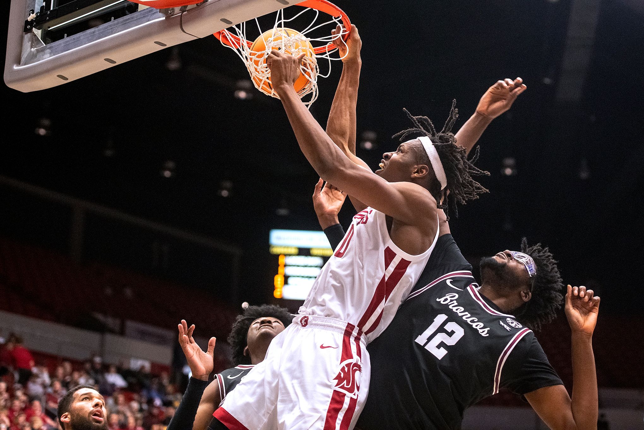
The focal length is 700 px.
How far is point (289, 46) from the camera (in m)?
2.98
